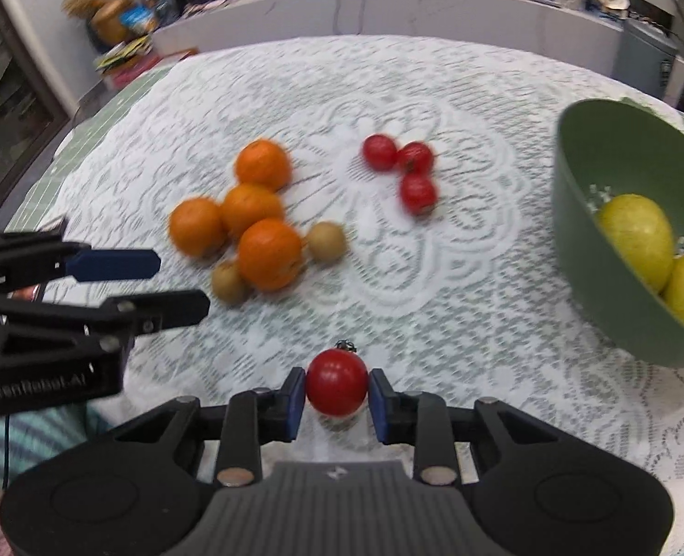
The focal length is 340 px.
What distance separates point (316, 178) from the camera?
10.89 inches

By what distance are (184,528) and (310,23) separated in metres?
1.759

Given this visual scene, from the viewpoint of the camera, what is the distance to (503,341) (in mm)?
185

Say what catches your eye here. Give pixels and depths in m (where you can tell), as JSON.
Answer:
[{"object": "glossy round red tomato", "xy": [336, 388], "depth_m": 0.137}, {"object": "white lace tablecloth", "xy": [436, 284]}, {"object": "matte green bowl", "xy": [579, 242], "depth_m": 0.143}]

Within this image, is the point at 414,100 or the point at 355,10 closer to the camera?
the point at 414,100

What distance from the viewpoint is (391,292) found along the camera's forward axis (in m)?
0.213

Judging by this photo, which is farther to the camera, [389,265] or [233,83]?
[233,83]

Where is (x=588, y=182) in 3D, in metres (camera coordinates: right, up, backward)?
(0.198, 0.080, -0.219)

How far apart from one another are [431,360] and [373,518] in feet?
0.504

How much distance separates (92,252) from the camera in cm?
14.3

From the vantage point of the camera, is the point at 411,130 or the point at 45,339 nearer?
the point at 45,339

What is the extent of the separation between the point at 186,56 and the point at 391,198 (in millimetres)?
1916

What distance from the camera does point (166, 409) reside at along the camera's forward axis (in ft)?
0.269

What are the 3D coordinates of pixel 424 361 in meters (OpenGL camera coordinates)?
(0.046, -0.047, -0.187)

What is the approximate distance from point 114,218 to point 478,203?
34.9 centimetres

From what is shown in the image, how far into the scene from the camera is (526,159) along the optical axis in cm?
26.0

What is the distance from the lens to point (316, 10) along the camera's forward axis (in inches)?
48.39

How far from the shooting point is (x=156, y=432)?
0.074 m
